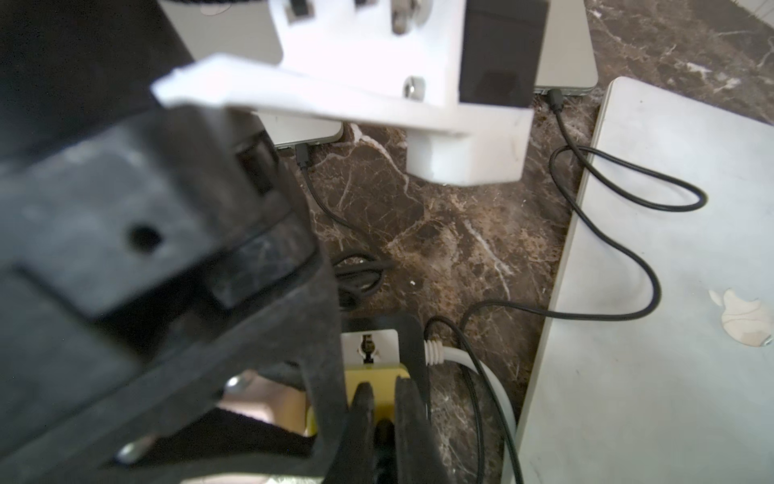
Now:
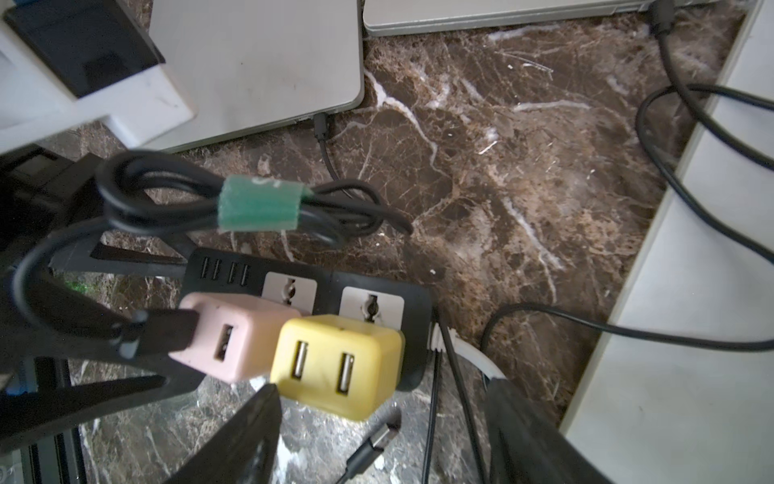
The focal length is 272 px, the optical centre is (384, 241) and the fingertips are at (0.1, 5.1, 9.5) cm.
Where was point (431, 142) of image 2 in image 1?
[403, 174]
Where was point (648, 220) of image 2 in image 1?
[563, 236]
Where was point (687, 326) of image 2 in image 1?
[596, 307]
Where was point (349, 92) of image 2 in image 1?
[331, 129]
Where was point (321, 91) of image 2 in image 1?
[302, 126]
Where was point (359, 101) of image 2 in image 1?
[339, 136]
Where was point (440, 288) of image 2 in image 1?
[420, 296]
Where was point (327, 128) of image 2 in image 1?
[309, 158]
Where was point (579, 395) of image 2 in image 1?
[535, 373]
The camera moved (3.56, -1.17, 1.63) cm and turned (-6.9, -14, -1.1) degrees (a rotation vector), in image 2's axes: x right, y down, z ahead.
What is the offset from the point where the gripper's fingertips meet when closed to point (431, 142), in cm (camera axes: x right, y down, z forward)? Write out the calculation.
Same point in image 1: (403, 174)
Lens distortion: small
Without the rotation = (403, 174) rotated by (6.9, 14, 1.1) degrees = (476, 135)
Shift in x = 476 - 431 = 45 px
Pixels from centre = 476 - 384 = 92 px
Depth = (focal length × move right - pixels from centre × move ahead) / shift = (272 × 3.56 - 92 × 1.63) / 45 = (968.32 - 149.96) / 45 = 818.36 / 45 = 18.2 cm
Right of the camera ≈ 3.1 cm
Down from the camera ≈ -6.2 cm
From the fingertips = (right, down, depth) - fingertips = (3.1, -6.2, 18.2) - (0.1, 5.1, 9.5) = (3.0, -11.3, 8.7) cm
Would the fingertips close on that exact spot? no
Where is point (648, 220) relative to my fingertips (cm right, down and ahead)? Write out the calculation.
Same point in image 1: (563, 236)
Lens distortion: small
Without the rotation = (563, 236) rotated by (6.9, 14, 1.1) degrees = (682, 203)
Shift in x = 682 - 648 = 34 px
Pixels from centre = 682 - 384 = 298 px
Depth = (focal length × move right - pixels from centre × move ahead) / shift = (272 × 3.56 - 298 × 1.63) / 34 = (968.32 - 485.74) / 34 = 482.58 / 34 = 14.2 cm
Right of the camera = (x - centre x) × depth / focal length = (648 - 384) × 14.2 / 272 = 13.8 cm
Down from the camera = (y - centre y) × depth / focal length = (220 - 241) × 14.2 / 272 = -1.1 cm
From the fingertips = (right, down, depth) - fingertips = (13.8, -1.1, 14.2) - (0.1, 5.1, 9.5) = (13.7, -6.2, 4.7) cm
Would the fingertips close on that exact spot? no
